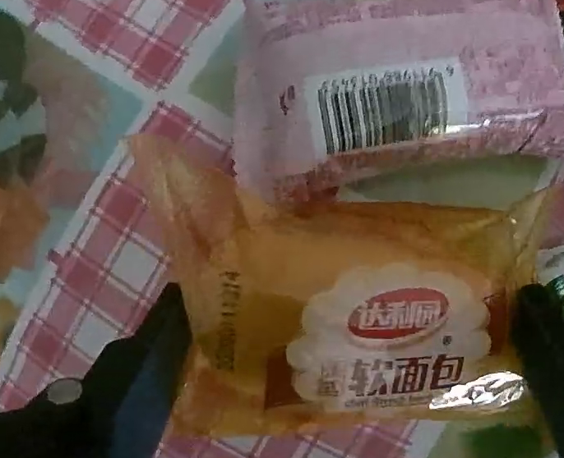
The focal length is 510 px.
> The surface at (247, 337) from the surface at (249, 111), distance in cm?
6.1
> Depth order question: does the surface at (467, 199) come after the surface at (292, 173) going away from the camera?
yep
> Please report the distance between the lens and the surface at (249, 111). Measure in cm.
13.3
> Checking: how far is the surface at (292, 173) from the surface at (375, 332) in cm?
4.4
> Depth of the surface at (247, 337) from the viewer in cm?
10.5
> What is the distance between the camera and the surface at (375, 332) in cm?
10.2
